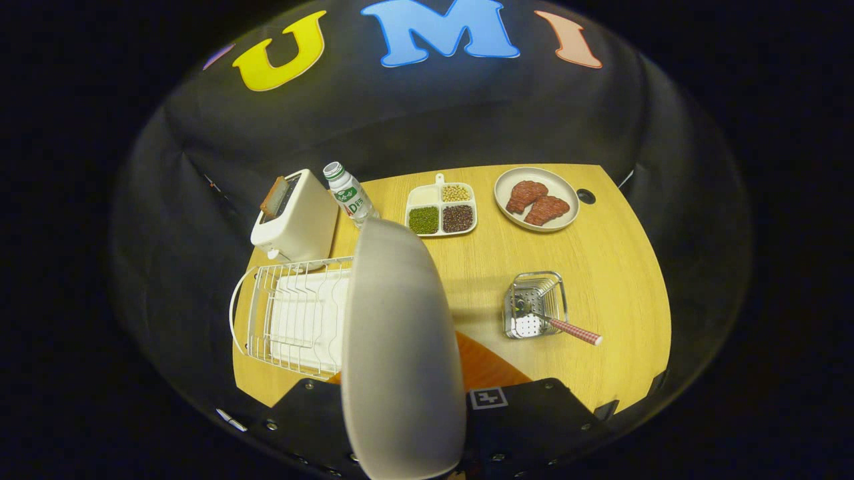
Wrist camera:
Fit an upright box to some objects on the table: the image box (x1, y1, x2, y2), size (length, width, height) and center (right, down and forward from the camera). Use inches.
1. metal wire basket: [504, 271, 568, 339], [5.0, 4.4, 2.9], [7.1, 4.6, 11.8] in

